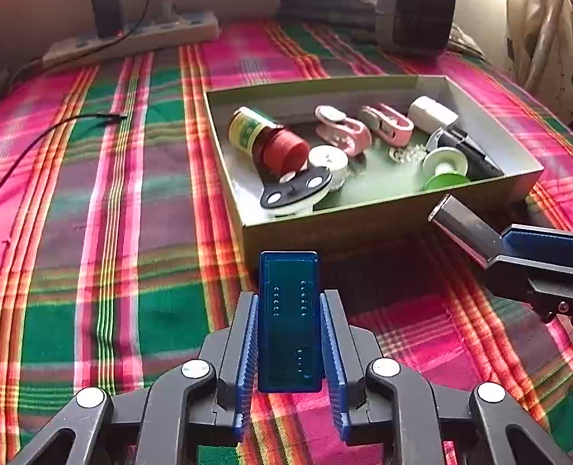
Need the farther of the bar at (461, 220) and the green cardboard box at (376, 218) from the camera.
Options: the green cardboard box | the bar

the green cardboard box

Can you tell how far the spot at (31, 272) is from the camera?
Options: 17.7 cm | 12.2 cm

17.7 cm

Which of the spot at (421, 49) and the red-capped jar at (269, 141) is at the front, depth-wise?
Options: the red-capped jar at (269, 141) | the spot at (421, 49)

the red-capped jar at (269, 141)

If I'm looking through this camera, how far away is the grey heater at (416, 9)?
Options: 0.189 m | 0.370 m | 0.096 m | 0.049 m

0.370 m

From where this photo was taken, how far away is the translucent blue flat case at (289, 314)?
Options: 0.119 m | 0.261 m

0.119 m

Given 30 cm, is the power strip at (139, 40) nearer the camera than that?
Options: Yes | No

No

